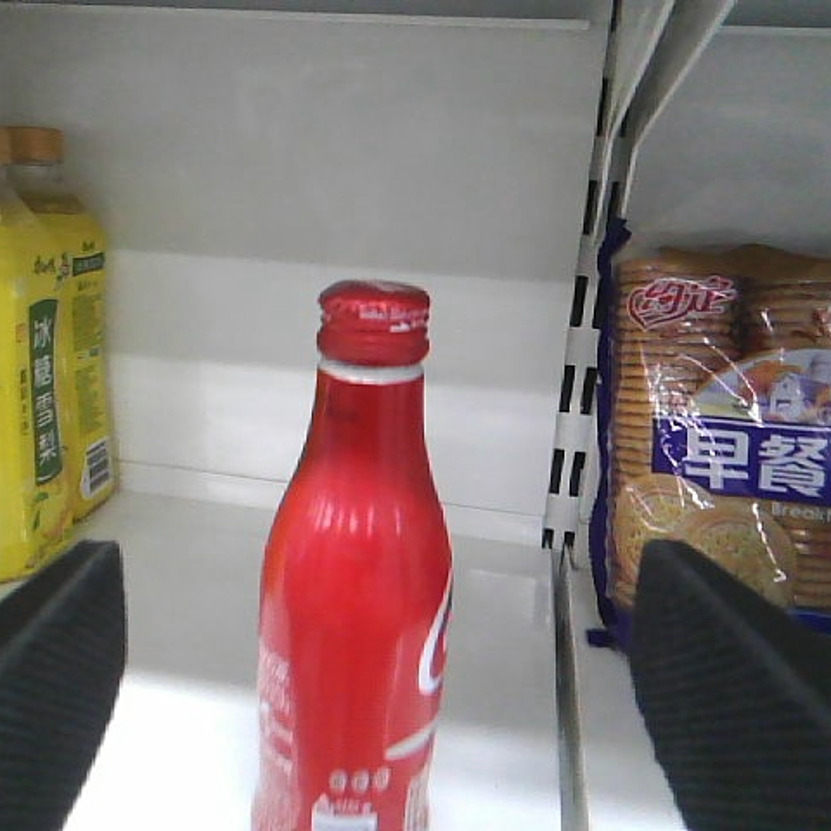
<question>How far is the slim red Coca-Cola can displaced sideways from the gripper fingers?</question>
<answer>left by 5 mm</answer>
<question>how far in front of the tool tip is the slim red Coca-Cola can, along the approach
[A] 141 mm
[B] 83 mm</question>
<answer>B</answer>
